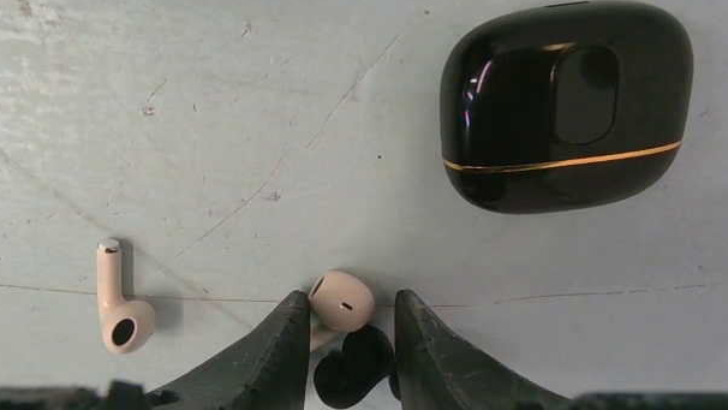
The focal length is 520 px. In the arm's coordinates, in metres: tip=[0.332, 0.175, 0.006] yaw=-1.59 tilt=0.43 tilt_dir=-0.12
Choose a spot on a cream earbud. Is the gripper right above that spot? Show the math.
Cream earbud: pixel (341, 299)
Spot straight below the gripper: (348, 299)
Gap right in the image ≈ -0.002 m
Gap up in the image ≈ 0.004 m
Image right, in the arm's axes = (cos(yaw), sin(yaw)) = (cos(-1.59), sin(-1.59)) = (-0.019, -1.000)
Image up, in the arm's axes = (-sin(yaw), cos(yaw)) = (1.000, -0.019)
Move = gap right · image right + gap up · image up = -0.002 · (-0.019, -1.000) + 0.004 · (1.000, -0.019) = (0.004, 0.002) m
Goal = tip + move = (0.332, 0.175) + (0.004, 0.002) = (0.336, 0.177) m
Length of the move = √(0.004² + 0.002²) = 0.004 m
Lined up (within 0.02 m)? 0.004 < 0.02, so yes
